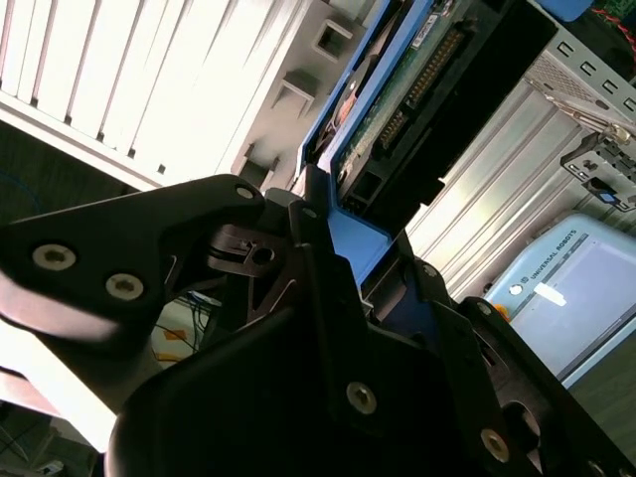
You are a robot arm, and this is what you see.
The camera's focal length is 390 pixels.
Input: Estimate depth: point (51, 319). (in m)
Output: That's 0.064m.
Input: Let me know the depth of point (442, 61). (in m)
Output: About 0.108m from the camera.
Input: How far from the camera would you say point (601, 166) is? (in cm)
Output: It's about 33.5cm away.
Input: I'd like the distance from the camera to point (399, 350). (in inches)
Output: Looks like 3.5in.
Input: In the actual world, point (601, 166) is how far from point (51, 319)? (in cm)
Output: Straight line: 40.3cm.
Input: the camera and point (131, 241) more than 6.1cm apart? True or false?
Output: True
